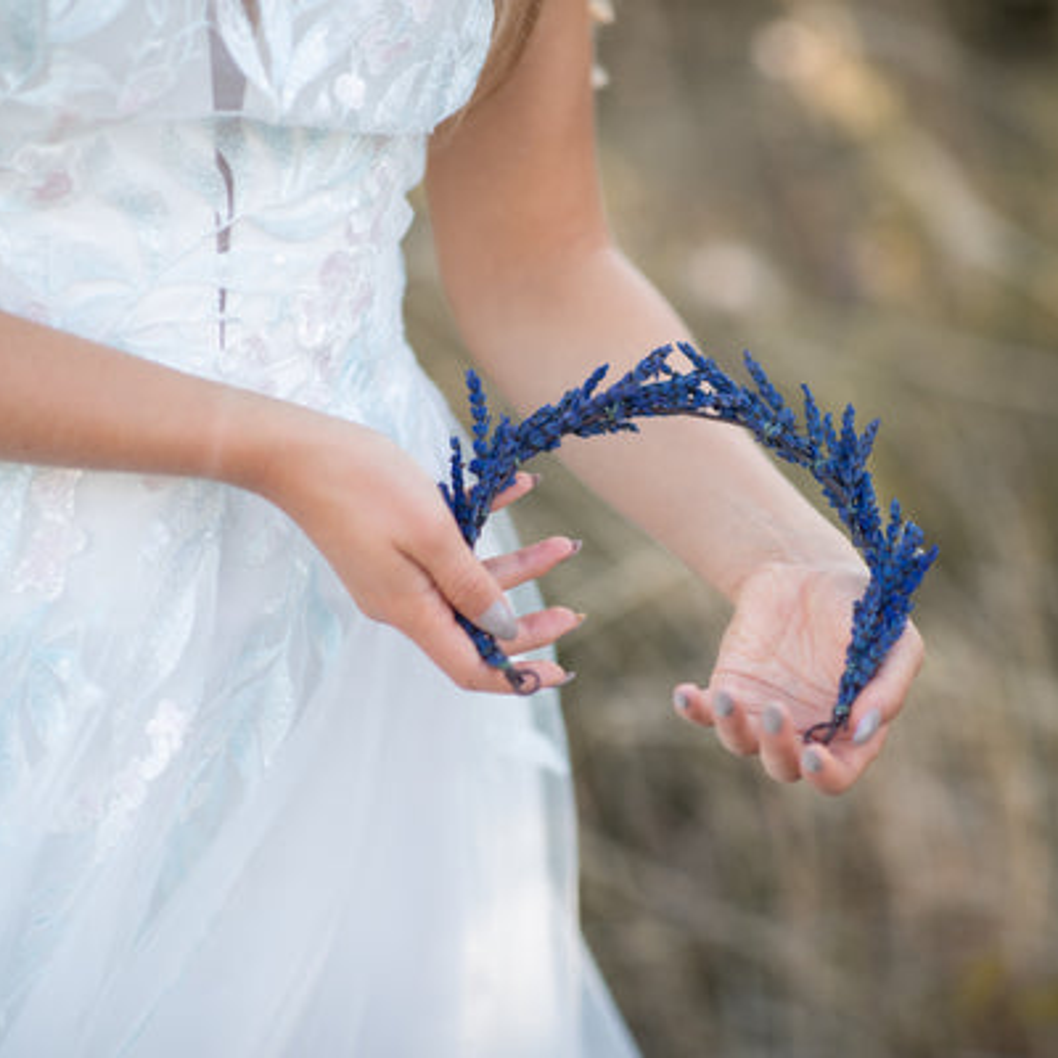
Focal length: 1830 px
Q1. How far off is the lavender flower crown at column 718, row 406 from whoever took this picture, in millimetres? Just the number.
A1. 731

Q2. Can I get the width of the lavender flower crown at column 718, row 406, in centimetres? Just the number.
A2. 19.5

